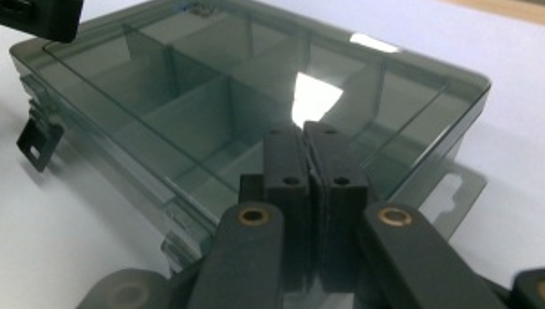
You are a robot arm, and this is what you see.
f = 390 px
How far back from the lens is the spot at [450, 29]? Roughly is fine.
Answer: 30 centimeters
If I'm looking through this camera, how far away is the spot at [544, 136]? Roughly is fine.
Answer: 21 centimeters
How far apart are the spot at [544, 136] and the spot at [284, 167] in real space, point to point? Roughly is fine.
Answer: 19 centimeters
